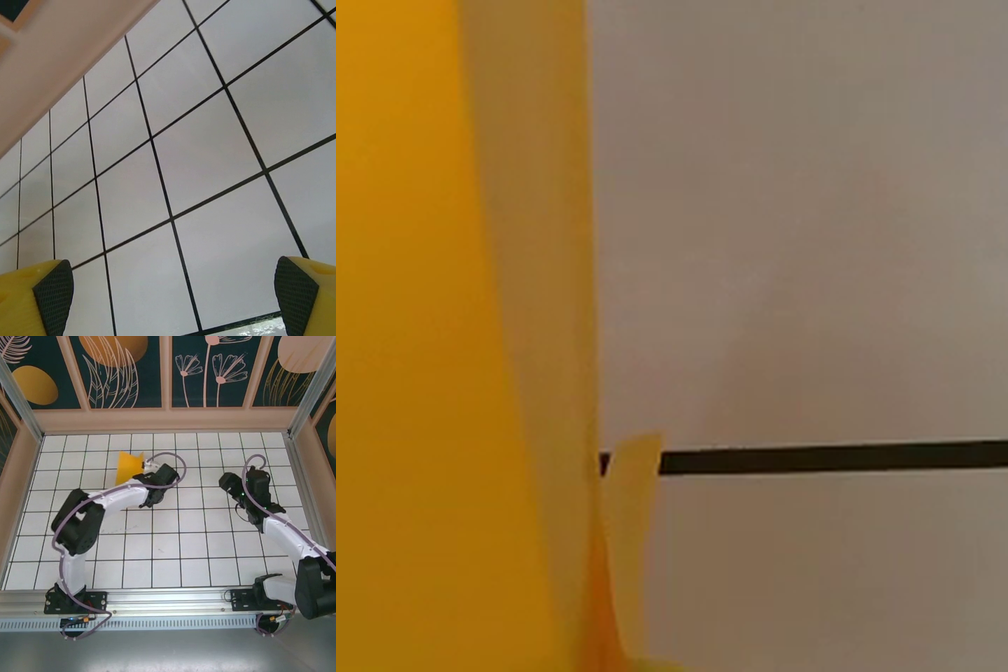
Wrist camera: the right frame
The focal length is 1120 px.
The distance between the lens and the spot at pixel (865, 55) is 188 millimeters.
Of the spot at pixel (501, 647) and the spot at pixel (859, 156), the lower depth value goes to the spot at pixel (501, 647).
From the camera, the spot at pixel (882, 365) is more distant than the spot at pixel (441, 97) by 72 millimeters.
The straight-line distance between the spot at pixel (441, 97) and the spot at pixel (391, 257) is 16 millimeters.
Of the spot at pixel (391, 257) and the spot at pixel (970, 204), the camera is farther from the spot at pixel (970, 204).
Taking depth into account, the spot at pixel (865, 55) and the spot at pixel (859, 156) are 18 millimeters apart.
